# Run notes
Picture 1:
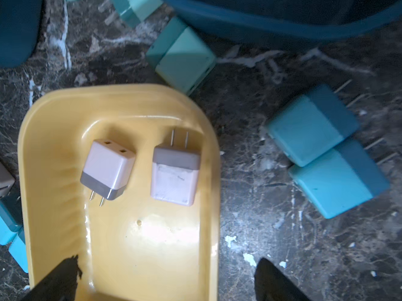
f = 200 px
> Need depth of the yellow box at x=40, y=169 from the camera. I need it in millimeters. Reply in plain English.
The yellow box at x=40, y=169 sits about 167 millimetres away.
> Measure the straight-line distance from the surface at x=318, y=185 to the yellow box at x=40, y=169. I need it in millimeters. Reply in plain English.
The distance is about 234 millimetres.
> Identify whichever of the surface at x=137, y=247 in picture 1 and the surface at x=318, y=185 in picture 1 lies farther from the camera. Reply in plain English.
The farther one is the surface at x=137, y=247 in picture 1.
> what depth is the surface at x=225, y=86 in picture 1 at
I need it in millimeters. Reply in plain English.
190 millimetres, roughly.
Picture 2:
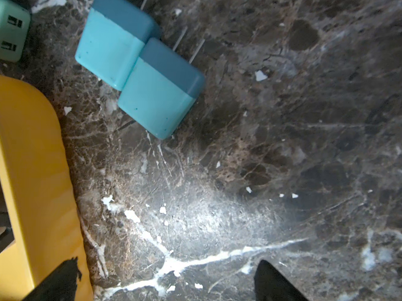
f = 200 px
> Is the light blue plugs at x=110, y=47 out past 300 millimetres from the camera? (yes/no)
No
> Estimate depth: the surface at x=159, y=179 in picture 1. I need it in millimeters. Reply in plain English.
Maybe 174 millimetres.
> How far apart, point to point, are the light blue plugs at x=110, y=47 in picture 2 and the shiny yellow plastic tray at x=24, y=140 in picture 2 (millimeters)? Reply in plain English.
It comes to 74 millimetres.
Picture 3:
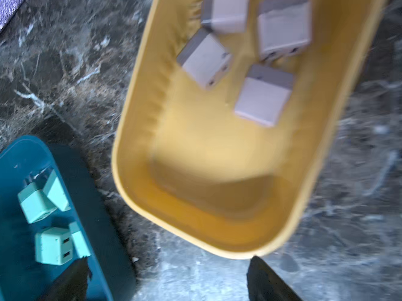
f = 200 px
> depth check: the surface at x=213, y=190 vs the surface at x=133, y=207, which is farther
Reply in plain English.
The surface at x=213, y=190 is further away.
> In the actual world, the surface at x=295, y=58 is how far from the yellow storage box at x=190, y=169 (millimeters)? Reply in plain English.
~149 millimetres
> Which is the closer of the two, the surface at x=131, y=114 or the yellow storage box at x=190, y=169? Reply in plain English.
The surface at x=131, y=114, it seems.
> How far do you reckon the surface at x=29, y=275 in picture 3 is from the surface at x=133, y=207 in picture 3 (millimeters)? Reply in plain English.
That's roughly 217 millimetres.
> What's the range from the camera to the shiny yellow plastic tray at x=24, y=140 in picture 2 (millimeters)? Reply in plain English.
I'd say 102 millimetres.
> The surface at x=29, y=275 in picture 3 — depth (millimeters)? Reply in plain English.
Roughly 244 millimetres from the viewpoint.
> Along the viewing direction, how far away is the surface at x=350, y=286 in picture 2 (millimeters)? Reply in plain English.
Roughly 162 millimetres.
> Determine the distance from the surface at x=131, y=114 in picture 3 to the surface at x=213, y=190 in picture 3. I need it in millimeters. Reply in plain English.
About 119 millimetres, straight-line.
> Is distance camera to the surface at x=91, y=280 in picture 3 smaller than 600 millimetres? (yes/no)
Yes
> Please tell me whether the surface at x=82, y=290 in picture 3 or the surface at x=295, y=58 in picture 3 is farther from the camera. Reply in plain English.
The more distant is the surface at x=295, y=58 in picture 3.
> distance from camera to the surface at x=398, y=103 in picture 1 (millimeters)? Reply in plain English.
Estimated at 183 millimetres.
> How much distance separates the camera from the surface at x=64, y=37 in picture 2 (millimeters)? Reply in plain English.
Maybe 144 millimetres.
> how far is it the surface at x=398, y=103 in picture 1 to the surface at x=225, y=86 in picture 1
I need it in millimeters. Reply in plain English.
Looks like 126 millimetres.
